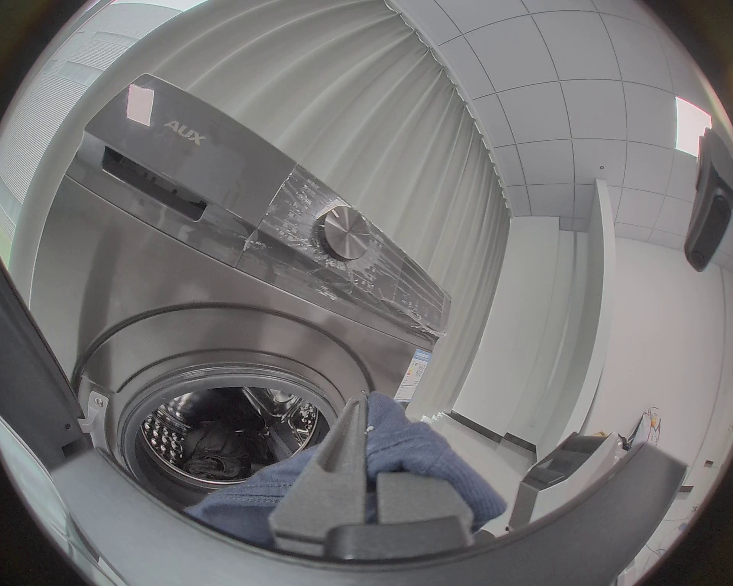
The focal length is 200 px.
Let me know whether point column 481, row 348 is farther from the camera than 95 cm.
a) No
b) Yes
b
